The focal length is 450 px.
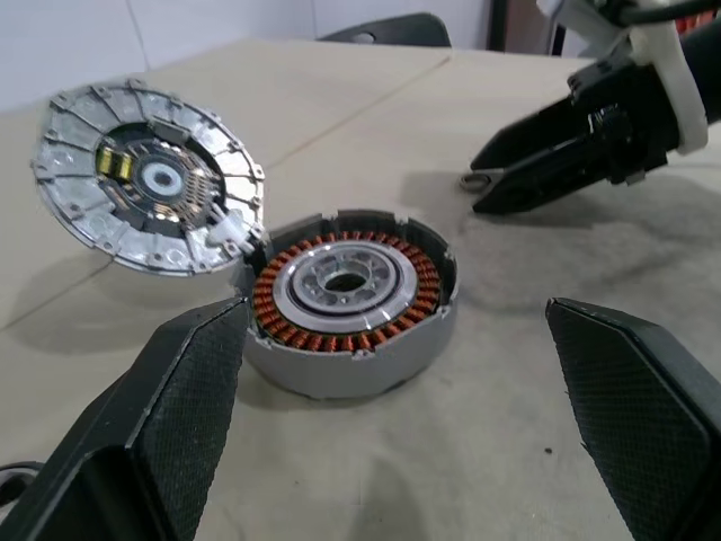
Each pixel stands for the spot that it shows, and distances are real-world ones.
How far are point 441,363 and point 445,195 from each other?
130 millimetres

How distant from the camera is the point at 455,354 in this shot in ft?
0.587

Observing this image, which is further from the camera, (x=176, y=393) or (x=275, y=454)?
(x=275, y=454)

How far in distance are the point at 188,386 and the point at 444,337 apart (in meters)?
0.116

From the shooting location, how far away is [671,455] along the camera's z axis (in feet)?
0.200

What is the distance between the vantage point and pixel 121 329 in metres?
0.202

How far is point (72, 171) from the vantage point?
150 millimetres

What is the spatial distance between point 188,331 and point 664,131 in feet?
0.738

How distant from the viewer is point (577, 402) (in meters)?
0.090

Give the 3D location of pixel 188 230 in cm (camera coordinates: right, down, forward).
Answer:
(-6.8, -1.7, 17.5)

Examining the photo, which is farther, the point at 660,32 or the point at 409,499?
the point at 660,32

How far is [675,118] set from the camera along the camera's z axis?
7.85 inches

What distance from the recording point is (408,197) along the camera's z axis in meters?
0.274

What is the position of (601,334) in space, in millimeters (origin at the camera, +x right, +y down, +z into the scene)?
(43, 11, 79)

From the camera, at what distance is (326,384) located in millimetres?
155

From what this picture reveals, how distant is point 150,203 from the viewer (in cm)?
17.0

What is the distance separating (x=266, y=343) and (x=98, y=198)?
0.078m

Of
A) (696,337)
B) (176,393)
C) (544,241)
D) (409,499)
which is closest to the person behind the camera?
(176,393)

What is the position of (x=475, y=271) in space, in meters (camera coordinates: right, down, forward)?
(0.056, -0.001, 0.217)

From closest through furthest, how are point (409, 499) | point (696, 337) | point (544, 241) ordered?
point (409, 499) < point (696, 337) < point (544, 241)

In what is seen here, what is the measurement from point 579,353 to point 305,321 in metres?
0.098

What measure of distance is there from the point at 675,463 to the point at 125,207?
173mm

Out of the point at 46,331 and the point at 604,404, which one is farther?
the point at 46,331
